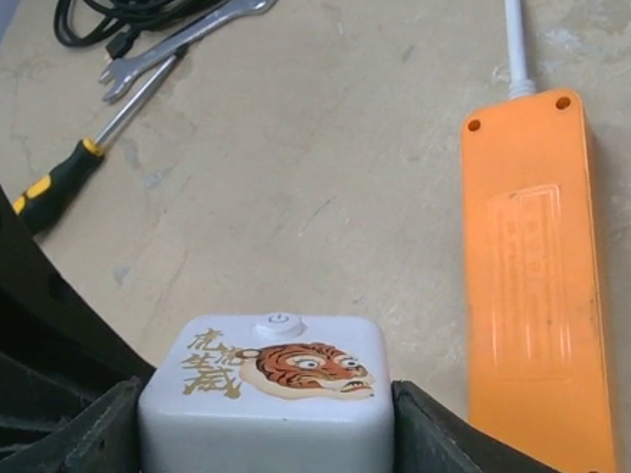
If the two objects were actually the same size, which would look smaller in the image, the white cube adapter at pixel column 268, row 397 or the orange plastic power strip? the orange plastic power strip
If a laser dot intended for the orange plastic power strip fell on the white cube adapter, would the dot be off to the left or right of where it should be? left
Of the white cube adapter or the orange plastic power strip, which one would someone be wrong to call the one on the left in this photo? the orange plastic power strip
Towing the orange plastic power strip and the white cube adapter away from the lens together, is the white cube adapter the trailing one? yes
